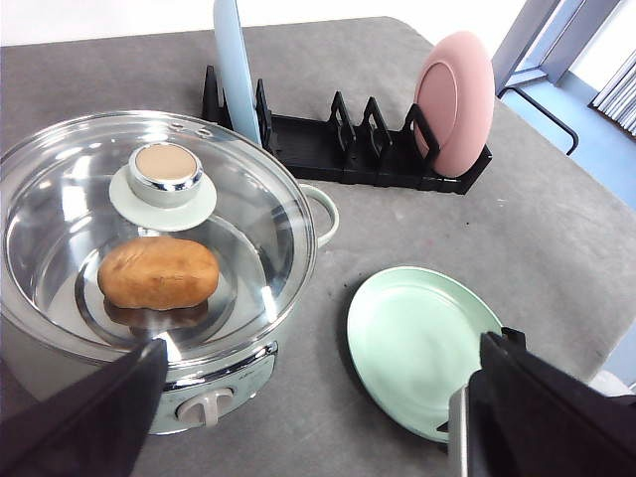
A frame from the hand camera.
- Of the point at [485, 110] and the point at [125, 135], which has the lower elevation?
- the point at [125, 135]
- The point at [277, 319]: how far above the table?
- 5.4 inches
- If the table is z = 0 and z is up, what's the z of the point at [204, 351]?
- 5.5 inches
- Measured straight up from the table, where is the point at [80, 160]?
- 4.9 inches
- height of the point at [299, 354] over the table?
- 0.0 inches
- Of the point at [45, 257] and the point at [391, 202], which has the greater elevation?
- the point at [45, 257]
